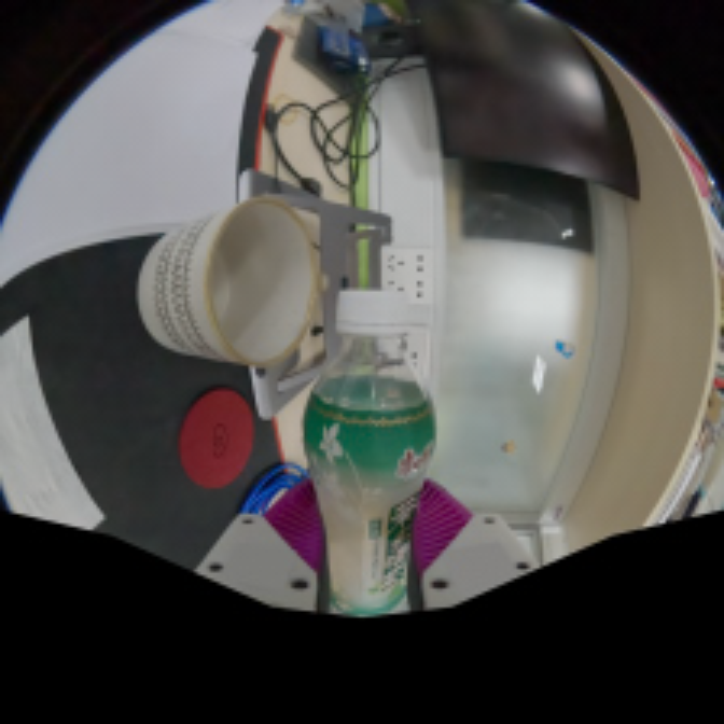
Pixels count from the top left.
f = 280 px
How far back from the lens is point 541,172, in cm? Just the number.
29

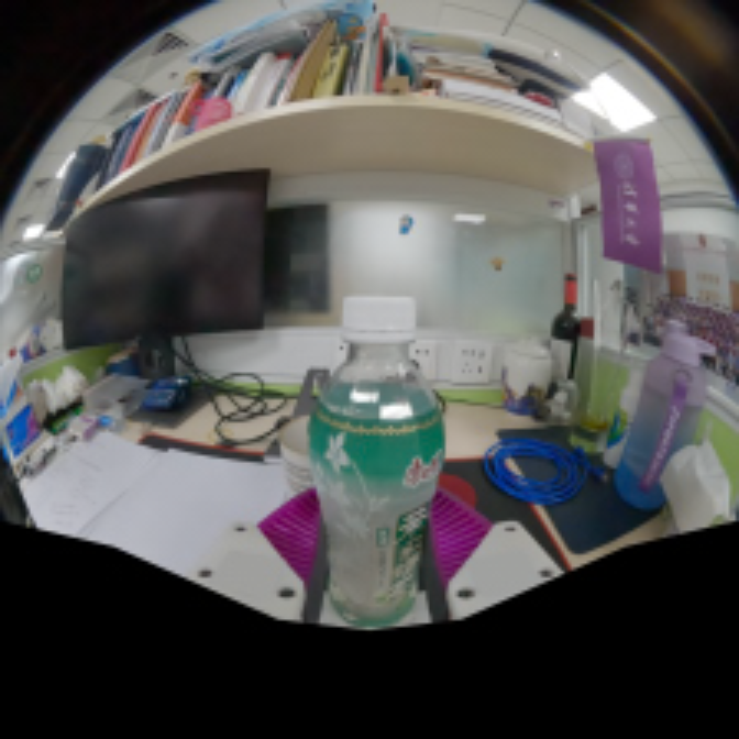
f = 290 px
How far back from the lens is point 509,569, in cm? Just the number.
7

